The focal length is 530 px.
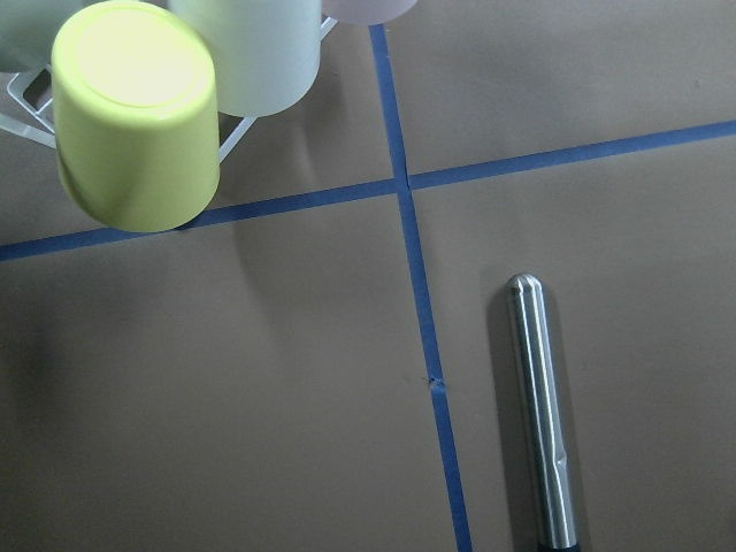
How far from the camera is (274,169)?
348 mm

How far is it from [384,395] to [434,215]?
0.12m

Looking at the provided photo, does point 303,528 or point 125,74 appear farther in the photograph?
point 303,528

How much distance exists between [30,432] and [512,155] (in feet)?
1.19

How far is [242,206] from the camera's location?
0.35 meters

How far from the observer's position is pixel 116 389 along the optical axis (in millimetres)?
348

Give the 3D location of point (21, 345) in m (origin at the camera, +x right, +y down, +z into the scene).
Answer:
(-0.226, 0.043, 0.346)

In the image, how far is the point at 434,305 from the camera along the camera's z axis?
0.35 meters

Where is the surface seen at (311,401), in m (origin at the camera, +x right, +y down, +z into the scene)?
(-0.038, 0.081, 0.350)

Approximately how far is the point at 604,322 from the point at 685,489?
125mm

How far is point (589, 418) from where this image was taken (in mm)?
354

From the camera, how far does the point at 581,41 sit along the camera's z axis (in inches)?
13.81

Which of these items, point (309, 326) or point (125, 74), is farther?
point (309, 326)

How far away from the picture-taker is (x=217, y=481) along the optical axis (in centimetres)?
35.0

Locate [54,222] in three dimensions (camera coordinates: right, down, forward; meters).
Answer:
(-0.203, -0.037, 0.346)

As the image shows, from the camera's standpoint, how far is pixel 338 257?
0.35 meters

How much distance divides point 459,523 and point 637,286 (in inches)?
7.72

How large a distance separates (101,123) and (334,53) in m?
0.20

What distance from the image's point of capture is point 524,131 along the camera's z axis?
351 millimetres

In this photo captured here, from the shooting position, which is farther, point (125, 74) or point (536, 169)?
point (536, 169)

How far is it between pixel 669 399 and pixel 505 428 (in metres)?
0.11
